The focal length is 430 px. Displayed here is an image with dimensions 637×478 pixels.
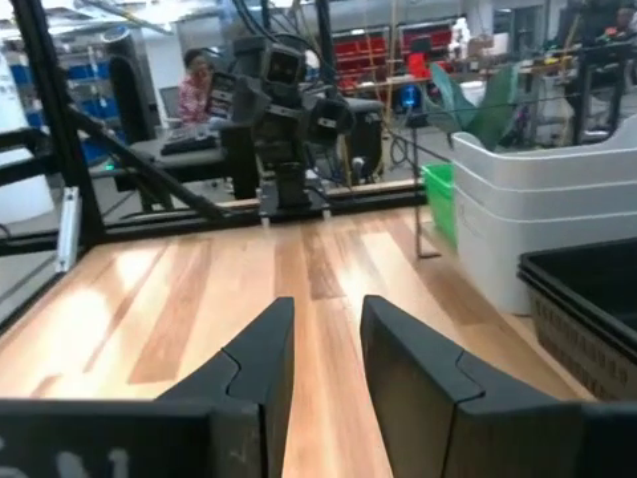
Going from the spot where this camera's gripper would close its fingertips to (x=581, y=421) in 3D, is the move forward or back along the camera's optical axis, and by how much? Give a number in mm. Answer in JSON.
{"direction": "back", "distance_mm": 72}

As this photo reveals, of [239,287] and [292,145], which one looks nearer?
[239,287]

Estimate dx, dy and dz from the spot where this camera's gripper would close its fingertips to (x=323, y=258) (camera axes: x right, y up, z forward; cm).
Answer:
(0.3, -1.0, 55.0)

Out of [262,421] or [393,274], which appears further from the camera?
[393,274]

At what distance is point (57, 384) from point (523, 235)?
0.490 metres

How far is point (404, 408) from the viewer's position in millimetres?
77

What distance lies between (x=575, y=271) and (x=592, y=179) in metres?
0.080

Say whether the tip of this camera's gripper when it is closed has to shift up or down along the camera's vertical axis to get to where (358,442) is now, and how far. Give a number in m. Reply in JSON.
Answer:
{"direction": "down", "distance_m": 0.137}

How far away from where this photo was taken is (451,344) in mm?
77

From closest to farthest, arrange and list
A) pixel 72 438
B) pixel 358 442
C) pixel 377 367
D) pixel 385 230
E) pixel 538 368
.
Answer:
1. pixel 72 438
2. pixel 377 367
3. pixel 358 442
4. pixel 538 368
5. pixel 385 230

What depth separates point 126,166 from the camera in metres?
0.789

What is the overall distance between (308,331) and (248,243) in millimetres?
302

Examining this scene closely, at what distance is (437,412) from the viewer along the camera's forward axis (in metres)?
0.064

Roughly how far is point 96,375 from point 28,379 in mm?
80

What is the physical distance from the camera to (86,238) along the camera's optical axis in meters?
0.813

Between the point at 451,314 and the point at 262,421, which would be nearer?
the point at 262,421

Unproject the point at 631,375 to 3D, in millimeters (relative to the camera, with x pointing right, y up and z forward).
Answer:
(197, -86, 283)

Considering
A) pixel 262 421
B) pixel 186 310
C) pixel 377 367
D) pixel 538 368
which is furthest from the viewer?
pixel 186 310

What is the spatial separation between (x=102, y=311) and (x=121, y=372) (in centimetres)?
16.0

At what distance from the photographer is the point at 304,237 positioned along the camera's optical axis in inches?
29.54

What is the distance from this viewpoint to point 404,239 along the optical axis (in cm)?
69.5

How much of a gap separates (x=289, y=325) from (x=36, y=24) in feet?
2.729

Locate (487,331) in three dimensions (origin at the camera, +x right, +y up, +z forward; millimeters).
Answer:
(169, -93, 444)

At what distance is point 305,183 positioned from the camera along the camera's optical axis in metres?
0.829

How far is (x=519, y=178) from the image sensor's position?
1.298 ft

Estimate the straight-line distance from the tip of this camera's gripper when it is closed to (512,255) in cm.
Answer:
36.7

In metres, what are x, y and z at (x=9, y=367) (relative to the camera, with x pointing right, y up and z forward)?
(-0.357, -0.148, 0.467)
